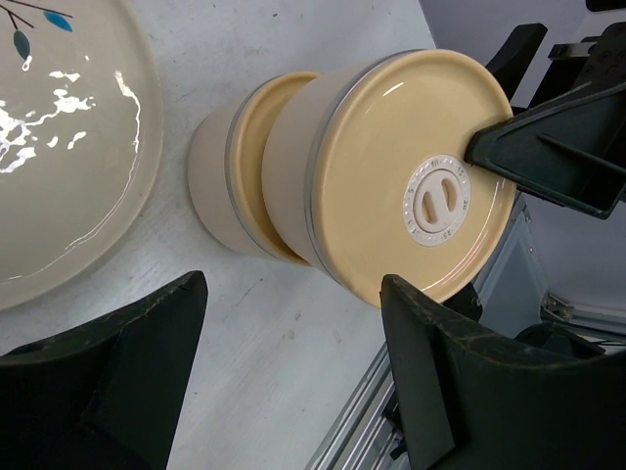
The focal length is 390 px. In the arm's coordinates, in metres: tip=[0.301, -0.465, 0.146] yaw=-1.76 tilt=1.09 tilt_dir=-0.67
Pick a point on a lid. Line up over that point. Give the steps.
Lid: pixel (401, 208)
Spot straight below the gripper: (167, 267)
Gap right in the picture ~ 0.049 m
Gap up in the picture ~ 0.032 m
Picture right, in the arm's axes = (cos(yaw), sin(yaw)) = (cos(-1.76), sin(-1.76)) = (-0.188, -0.982)
Picture up, in the arm's axes = (-sin(yaw), cos(yaw)) = (0.982, -0.188)
Move = gap right * picture right + gap up * picture up = 0.049 * (-0.188, -0.982) + 0.032 * (0.982, -0.188) = (0.022, -0.054) m
New position = tip + move = (0.301, -0.465) + (0.022, -0.054) = (0.323, -0.519) m
Distance to move = sqrt(0.022**2 + (-0.054)**2) = 0.058 m
Lined up before the move (within 0.02 m)? 0.058 >= 0.02, so no
